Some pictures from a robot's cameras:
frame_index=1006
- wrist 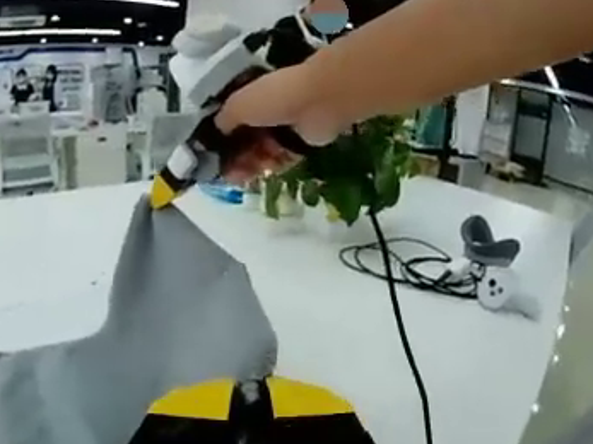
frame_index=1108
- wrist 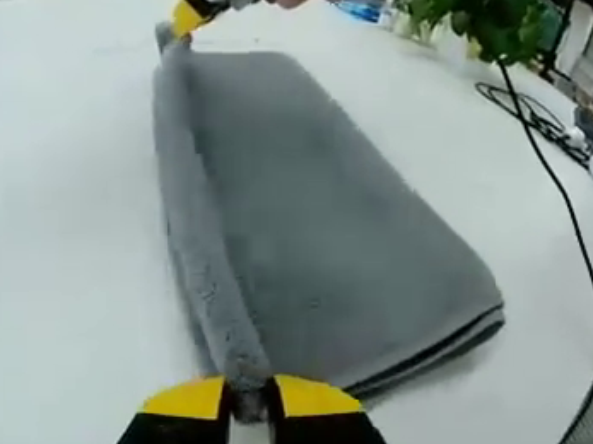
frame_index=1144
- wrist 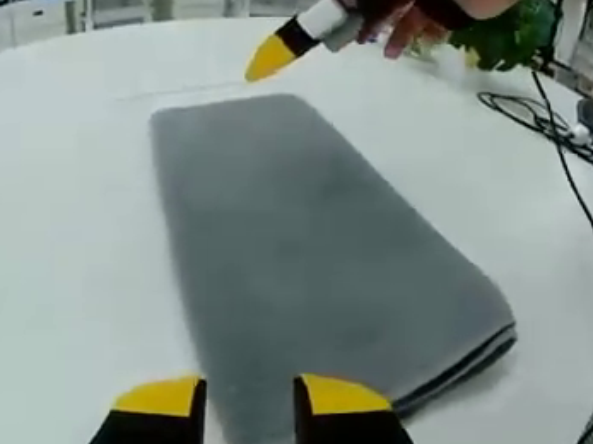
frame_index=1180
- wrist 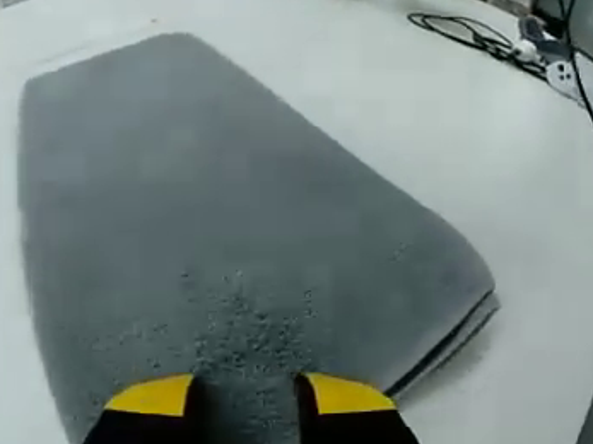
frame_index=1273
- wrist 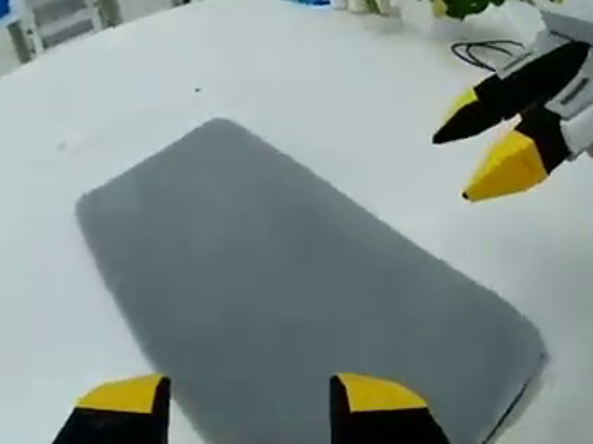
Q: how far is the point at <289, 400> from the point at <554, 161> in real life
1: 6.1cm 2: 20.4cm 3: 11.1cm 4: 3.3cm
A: 2
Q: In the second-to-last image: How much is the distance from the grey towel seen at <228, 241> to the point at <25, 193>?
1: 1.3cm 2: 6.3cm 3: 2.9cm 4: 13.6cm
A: 4
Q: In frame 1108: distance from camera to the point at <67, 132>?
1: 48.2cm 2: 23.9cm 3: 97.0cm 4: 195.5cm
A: 2
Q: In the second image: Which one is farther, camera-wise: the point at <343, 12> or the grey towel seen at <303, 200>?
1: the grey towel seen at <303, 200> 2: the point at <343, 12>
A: 2
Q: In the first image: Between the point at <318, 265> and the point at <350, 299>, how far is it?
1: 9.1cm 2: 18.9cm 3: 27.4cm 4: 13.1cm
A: 4
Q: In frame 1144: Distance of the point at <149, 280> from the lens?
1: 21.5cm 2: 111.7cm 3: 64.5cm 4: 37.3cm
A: 1
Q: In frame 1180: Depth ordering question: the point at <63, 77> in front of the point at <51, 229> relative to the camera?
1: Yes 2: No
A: 2
